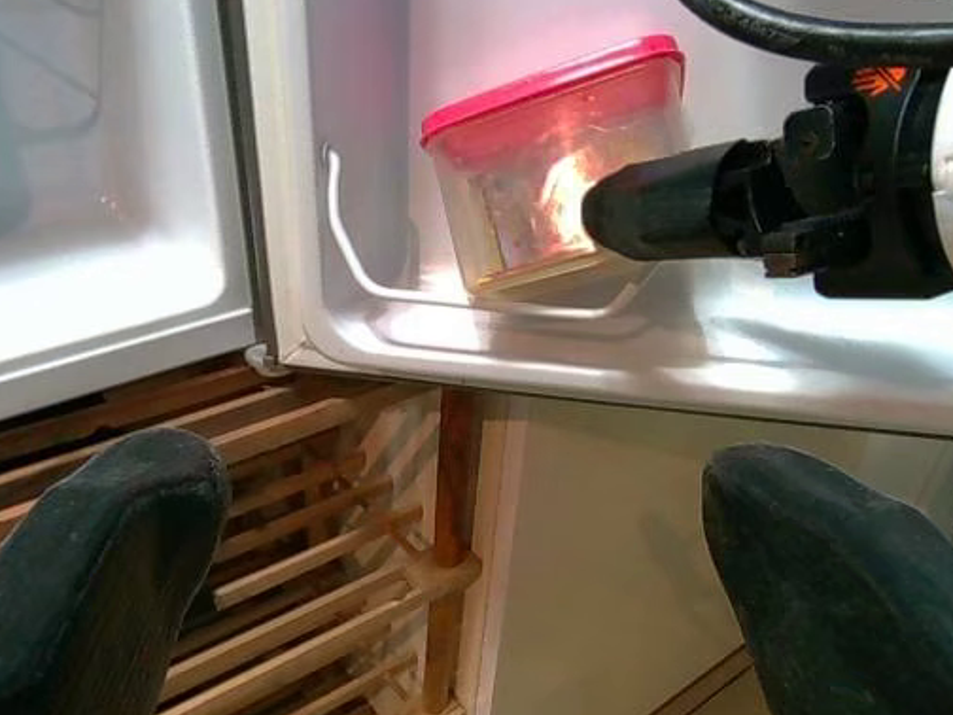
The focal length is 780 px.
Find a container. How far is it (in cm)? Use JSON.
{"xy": [519, 148], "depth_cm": 25.6}
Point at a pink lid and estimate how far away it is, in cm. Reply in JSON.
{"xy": [549, 82], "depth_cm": 23.9}
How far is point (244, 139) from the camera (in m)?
0.326
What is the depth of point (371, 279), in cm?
30.6
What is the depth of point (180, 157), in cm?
40.5
